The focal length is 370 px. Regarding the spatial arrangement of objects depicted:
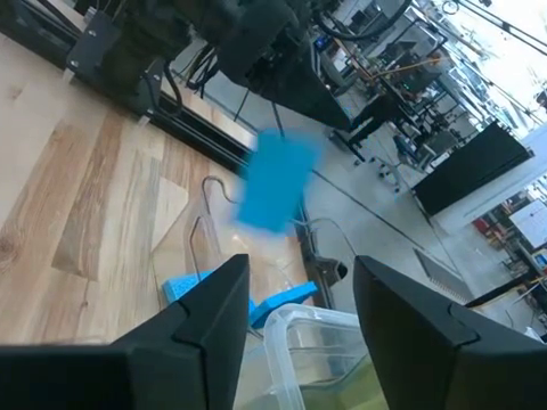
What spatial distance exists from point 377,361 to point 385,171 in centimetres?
535.5

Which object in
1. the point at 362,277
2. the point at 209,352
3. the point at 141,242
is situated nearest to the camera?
the point at 209,352

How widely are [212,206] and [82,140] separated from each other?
182 millimetres

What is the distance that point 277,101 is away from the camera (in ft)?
1.086

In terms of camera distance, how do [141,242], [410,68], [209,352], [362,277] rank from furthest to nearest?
[410,68]
[141,242]
[362,277]
[209,352]

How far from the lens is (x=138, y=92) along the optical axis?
0.527 meters

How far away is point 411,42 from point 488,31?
1.259 metres

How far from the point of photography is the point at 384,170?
5192 millimetres

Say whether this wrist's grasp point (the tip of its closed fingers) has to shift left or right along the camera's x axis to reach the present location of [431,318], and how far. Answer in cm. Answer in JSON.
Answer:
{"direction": "right", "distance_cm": 2.1}

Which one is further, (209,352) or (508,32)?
(508,32)

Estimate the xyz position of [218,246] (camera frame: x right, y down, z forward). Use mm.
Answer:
(-71, 53, 479)

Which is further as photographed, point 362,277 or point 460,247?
point 460,247

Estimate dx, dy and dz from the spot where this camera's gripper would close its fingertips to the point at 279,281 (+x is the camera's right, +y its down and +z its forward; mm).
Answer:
(1, 91, 425)

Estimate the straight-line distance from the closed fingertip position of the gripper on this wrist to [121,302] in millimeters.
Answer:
266

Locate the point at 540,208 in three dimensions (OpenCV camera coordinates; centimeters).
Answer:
(313.0, 4.7, 442.2)

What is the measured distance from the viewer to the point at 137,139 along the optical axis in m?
0.496

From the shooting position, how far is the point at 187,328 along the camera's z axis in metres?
0.064

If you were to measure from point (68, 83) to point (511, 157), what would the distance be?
4966 millimetres

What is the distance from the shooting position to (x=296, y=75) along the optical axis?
32.3cm

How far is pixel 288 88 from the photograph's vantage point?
12.85 inches

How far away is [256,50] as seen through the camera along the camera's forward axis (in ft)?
0.985

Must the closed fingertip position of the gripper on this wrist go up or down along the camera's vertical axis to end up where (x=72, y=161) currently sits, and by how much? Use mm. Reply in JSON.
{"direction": "up", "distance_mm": 65}

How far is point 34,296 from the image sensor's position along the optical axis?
275 millimetres

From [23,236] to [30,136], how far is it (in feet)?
0.411

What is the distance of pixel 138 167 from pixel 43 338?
0.243 m

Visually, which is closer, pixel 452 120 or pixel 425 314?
pixel 425 314

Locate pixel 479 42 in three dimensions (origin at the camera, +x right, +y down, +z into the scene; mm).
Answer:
(2684, -2121, 4920)
